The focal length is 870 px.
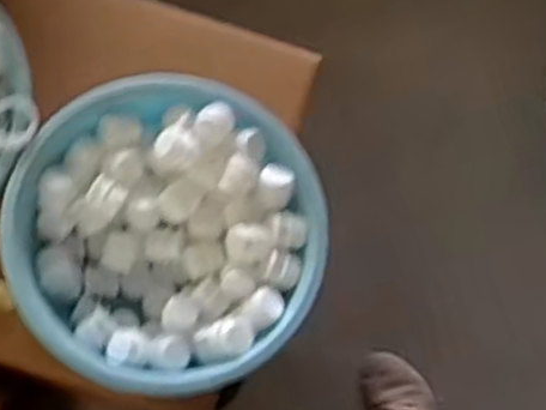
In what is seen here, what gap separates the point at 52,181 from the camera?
39.43 inches

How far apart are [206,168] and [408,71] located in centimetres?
121.6

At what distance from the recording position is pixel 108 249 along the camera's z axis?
3.352ft

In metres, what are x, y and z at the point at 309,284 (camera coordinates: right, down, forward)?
(0.040, 0.094, 1.033)

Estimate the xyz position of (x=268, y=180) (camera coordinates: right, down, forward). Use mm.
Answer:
(-8, -28, 1034)

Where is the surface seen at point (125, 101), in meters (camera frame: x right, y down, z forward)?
(-0.177, -0.123, 1.026)

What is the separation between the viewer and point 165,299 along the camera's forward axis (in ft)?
3.442

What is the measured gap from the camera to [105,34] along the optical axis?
122.3 cm

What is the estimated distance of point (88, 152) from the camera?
101.5 centimetres

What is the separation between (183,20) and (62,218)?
1.164ft

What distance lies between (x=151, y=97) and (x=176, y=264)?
201 millimetres

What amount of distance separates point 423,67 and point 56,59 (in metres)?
1.107

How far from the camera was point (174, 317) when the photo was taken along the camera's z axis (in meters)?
1.009

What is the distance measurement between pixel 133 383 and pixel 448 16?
53.18 inches

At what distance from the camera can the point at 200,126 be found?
40.63 inches

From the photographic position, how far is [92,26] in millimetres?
1223

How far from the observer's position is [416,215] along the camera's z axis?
2243 mm

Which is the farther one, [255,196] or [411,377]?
[411,377]

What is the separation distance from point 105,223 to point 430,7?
1262 millimetres

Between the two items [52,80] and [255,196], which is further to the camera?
[52,80]
